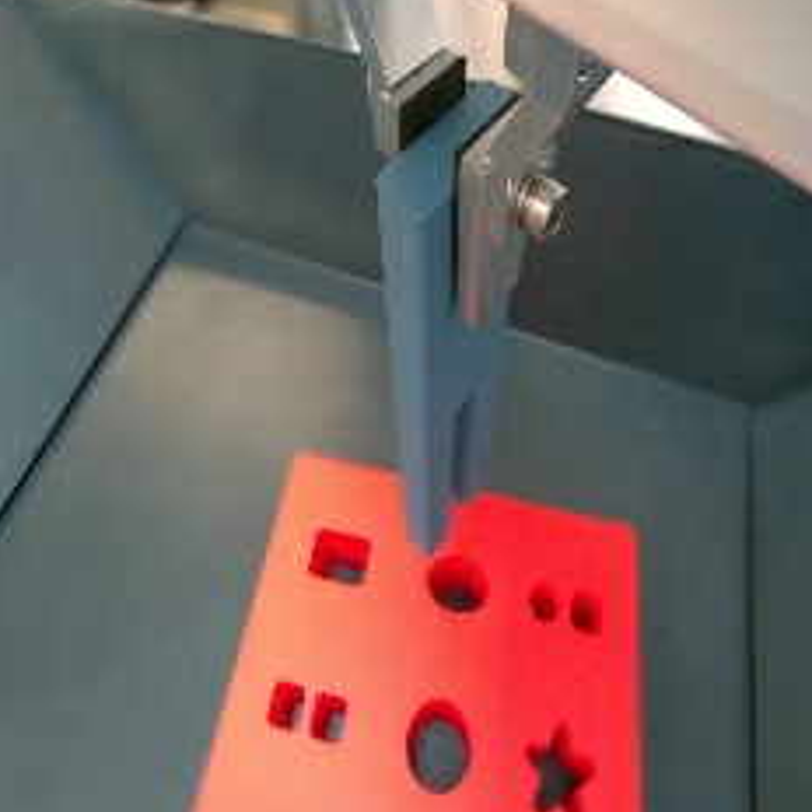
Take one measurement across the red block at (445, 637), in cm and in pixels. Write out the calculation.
Real size ≈ 23.0 cm
Edge pixels: (246, 637), (635, 637)
Size in the image = 635 - 246 = 389 px
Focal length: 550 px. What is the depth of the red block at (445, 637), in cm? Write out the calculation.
Depth = focal length * real size / size in the image = 550 * 23.0 / 389 = 32.5 cm
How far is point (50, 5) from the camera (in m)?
0.442
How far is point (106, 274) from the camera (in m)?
0.477
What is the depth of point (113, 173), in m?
0.489
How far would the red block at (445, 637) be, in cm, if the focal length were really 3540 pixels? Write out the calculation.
Depth = focal length * real size / size in the image = 3540 * 23.0 / 389 = 209.3 cm
